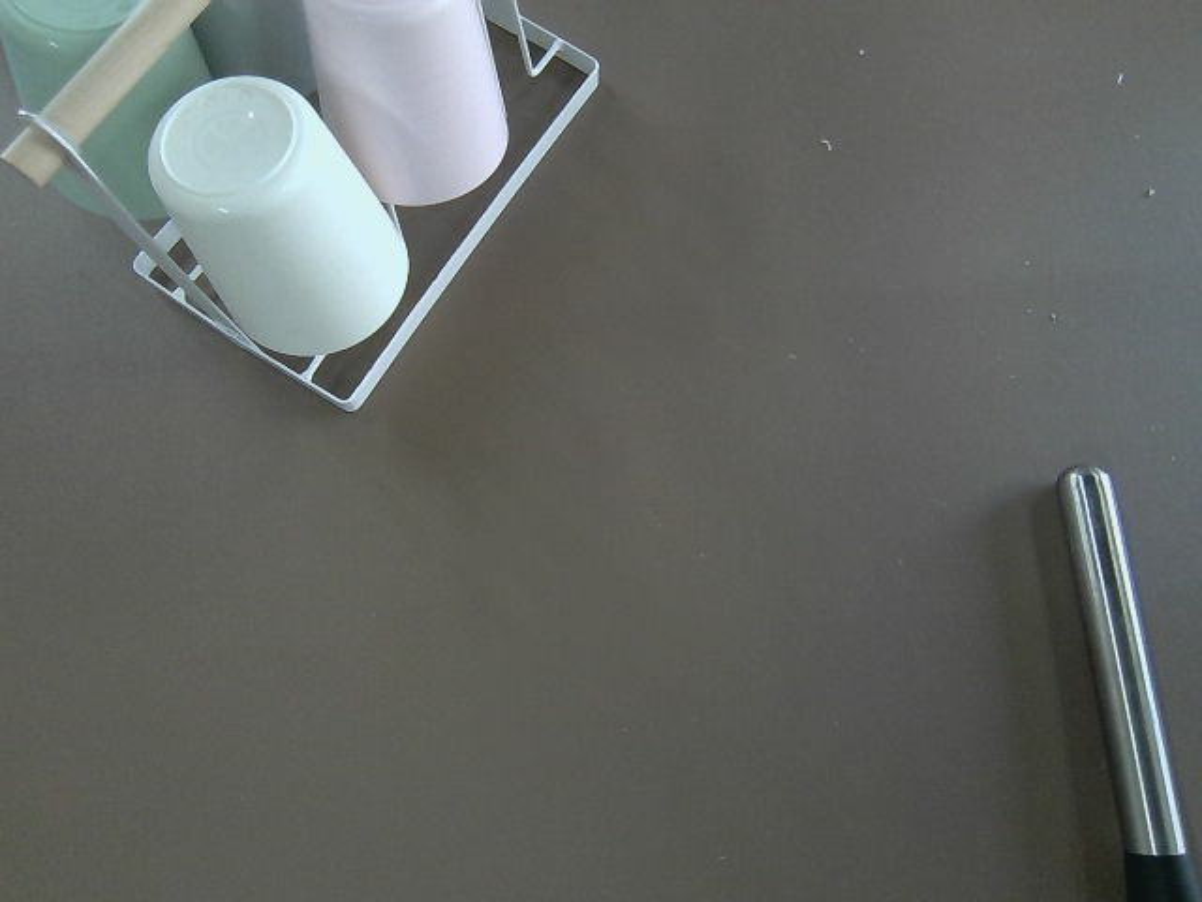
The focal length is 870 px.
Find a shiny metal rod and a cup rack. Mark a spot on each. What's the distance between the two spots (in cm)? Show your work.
Shiny metal rod: at (1150, 812), depth ≈ 37.7 cm
Cup rack: at (549, 83), depth ≈ 47.7 cm
Difference across the image ≈ 44.7 cm
Depth difference = 47.7 − 37.7 = 10.0 cm
Straight-line distance = √(difference across the image² + depth difference²) = √(44.7² + 10.0²) = 45.8 cm
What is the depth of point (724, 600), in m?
0.412
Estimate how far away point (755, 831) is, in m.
0.387
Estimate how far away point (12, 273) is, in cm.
44.2
